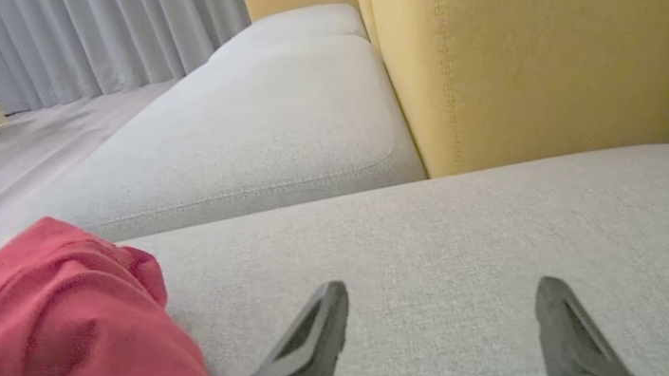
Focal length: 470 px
* **lens-to-yellow backrest seen at (529,20) distance:** 48.5cm.
* **true distance the point at (662,6) to the point at (273,30):** 169.2cm.
* **range to the point at (9,108):** 409.9cm.
* **Euclidean the point at (13,317)–the yellow backrest seen at (529,20):** 49.0cm.
* **the point at (514,185) range from camera:** 39.6cm.
* **depth at the point at (468,339):** 23.4cm.
* **the point at (186,121) camera distance:** 87.5cm.
